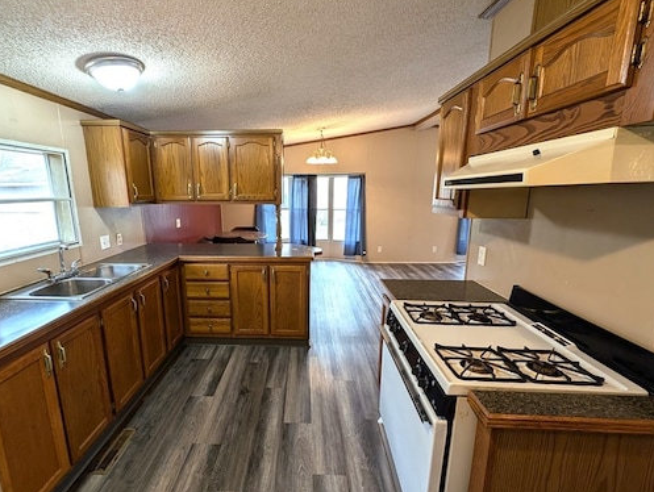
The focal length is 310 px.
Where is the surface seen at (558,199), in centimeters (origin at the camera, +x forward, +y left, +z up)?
(158, -105, 21)

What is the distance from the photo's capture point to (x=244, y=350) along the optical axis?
9.75 ft

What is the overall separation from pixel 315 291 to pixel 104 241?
3.04m

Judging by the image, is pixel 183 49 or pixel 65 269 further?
pixel 65 269

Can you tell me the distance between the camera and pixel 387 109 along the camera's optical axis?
178 inches

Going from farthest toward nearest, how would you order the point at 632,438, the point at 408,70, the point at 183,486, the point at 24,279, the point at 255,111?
the point at 255,111 → the point at 408,70 → the point at 24,279 → the point at 183,486 → the point at 632,438

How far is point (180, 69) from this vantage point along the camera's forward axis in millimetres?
1993

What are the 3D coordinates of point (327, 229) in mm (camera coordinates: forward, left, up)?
(7040, 69, 355)

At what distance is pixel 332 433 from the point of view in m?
1.99

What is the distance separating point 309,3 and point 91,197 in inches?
90.6

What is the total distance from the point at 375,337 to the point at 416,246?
154 inches

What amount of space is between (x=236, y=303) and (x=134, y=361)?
3.44 ft

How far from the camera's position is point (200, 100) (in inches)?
105

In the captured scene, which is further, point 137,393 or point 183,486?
point 137,393

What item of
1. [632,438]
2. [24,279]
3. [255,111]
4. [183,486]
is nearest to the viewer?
[632,438]

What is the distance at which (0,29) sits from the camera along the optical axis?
4.24 feet

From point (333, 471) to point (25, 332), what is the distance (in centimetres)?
169

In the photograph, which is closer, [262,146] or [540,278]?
[540,278]

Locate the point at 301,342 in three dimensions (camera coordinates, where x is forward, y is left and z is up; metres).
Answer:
(3.07, 0.28, -0.98)

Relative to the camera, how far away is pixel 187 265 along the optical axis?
9.24 feet

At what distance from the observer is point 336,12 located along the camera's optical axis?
5.47 ft

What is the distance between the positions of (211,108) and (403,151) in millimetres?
4533

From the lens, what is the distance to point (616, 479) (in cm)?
99
